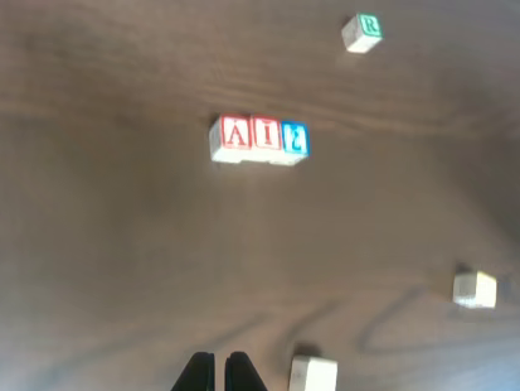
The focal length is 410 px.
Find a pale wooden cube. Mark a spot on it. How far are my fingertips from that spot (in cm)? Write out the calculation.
Where the fingertips would meet: pixel (212, 373), depth ~ 9.5 cm
Pale wooden cube: pixel (312, 376), depth ~ 34.4 cm
Ahead = object depth - fingertip depth = 34.4 - 9.5 = 24.9 cm
Right of the fingertips ~ 8.2 cm
Down from the fingertips ~ 9.1 cm
Distance = sqrt(ahead**2 + right**2 + down**2) = sqrt(24.9**2 + 8.2**2 + 9.1**2) = 27.7 cm
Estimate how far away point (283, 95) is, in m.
0.432
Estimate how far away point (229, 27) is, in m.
0.424
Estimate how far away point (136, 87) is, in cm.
37.0
